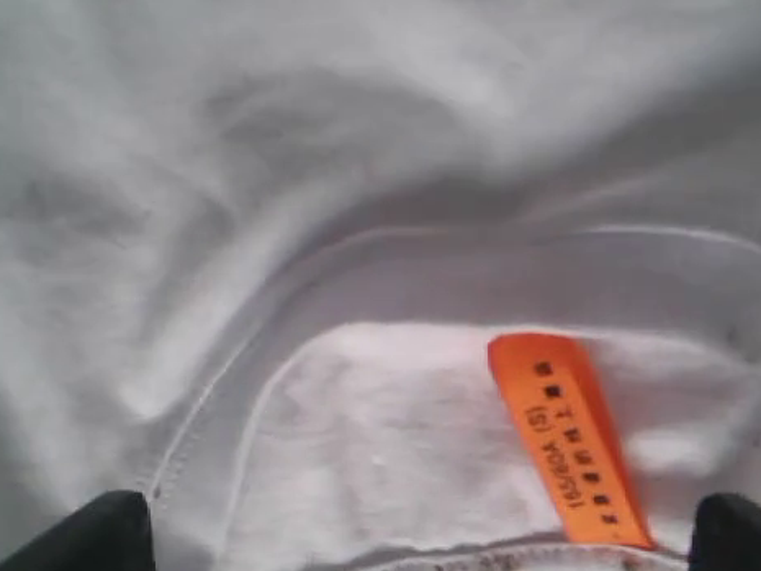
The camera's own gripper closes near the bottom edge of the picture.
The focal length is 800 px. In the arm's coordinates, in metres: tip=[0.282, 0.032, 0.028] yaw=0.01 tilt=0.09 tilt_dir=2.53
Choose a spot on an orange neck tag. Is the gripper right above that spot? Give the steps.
Orange neck tag: pixel (567, 436)
Going straight down, the gripper lands at: (438, 439)
Error right in the image ≈ 0.023 m
Error up in the image ≈ 0.006 m
Image right, in the arm's axes = (cos(yaw), sin(yaw)) = (cos(0.01), sin(0.01)) = (1.000, 0.010)
Image up, in the arm's axes = (-sin(yaw), cos(yaw)) = (-0.010, 1.000)
Move = error right · image right + error up · image up = 0.023 · (1.000, 0.010) + 0.006 · (-0.010, 1.000) = (0.023, 0.006) m
New position = tip + move = (0.282, 0.032) + (0.023, 0.006) = (0.305, 0.038) m
Distance to move = √(0.023² + 0.006²) = 0.024 m
Lined up (within 0.02 m)? 0.024 ≥ 0.02, so no
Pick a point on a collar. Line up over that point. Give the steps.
Collar: pixel (390, 244)
Going straight down, the gripper lands at: (438, 439)
Error right in the image ≈ -0.011 m
Error up in the image ≈ 0.039 m
Image right, in the arm's axes = (cos(yaw), sin(yaw)) = (cos(0.01), sin(0.01)) = (1.000, 0.010)
Image up, in the arm's axes = (-sin(yaw), cos(yaw)) = (-0.010, 1.000)
Move = error right · image right + error up · image up = -0.011 · (1.000, 0.010) + 0.039 · (-0.010, 1.000) = (-0.011, 0.039) m
New position = tip + move = (0.282, 0.032) + (-0.011, 0.039) = (0.271, 0.071) m
Distance to move = √((-0.011)² + 0.039²) = 0.041 m
Lined up before the move (within 0.02 m)? 0.041 ≥ 0.02, so no
